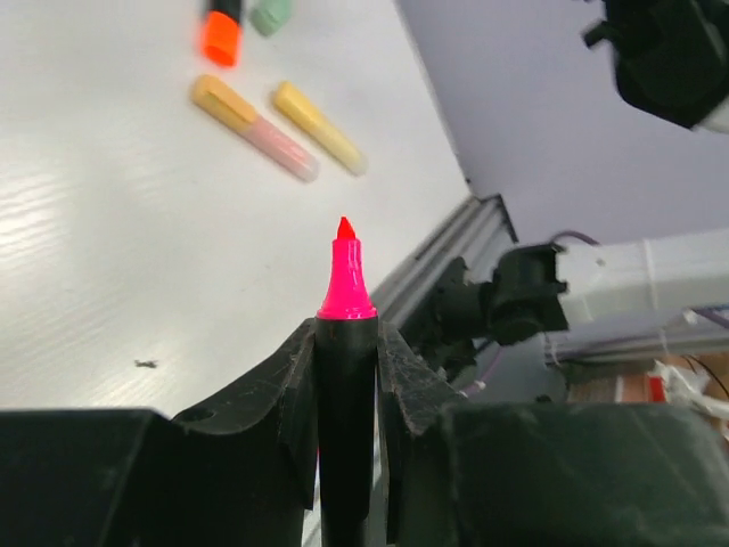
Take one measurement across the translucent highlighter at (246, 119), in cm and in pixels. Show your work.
True size ≈ 11.5 cm
Endpoints: (195, 82), (316, 171)
Apparent size = √((316 - 195)² + (171 - 82)²) = 150 px
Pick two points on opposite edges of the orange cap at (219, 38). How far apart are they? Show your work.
True size ≈ 2.5 cm
Endpoints: (203, 36), (238, 41)
Apparent size = √((238 - 203)² + (41 - 36)²) = 35 px
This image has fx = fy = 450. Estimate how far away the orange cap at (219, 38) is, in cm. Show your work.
Distance from the camera = focal length × true size / apparent size = 450 × 2.5 / 35 = 32.1 cm
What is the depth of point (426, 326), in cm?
49.2
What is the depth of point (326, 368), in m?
0.100
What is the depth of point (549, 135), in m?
0.649
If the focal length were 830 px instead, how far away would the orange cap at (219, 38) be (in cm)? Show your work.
Distance from the camera = focal length × true size / apparent size = 830 × 2.5 / 35 = 59.3 cm
